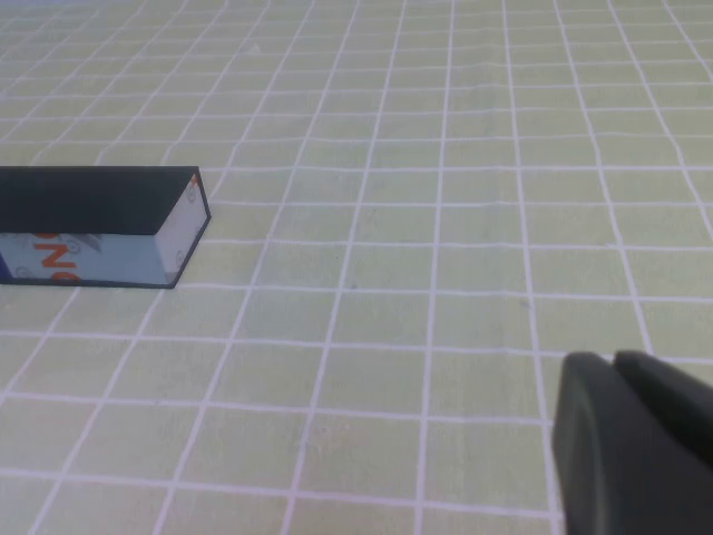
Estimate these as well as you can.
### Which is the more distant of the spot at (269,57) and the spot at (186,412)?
spot at (269,57)

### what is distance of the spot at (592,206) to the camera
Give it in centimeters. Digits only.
42.1

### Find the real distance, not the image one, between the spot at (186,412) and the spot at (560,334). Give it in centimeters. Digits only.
18.6

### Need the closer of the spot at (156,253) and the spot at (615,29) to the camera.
spot at (156,253)

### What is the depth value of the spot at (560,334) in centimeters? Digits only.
33.8

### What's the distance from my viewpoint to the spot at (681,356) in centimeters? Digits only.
32.1

